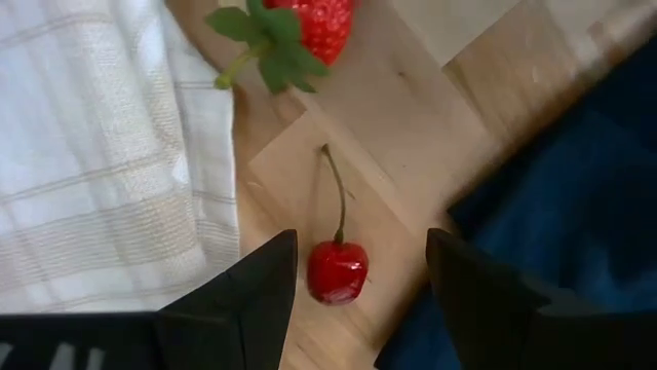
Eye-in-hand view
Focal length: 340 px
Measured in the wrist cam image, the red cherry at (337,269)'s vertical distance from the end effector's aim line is 1.0 centimeters down.
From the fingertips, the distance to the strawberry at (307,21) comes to 6.7 centimeters.
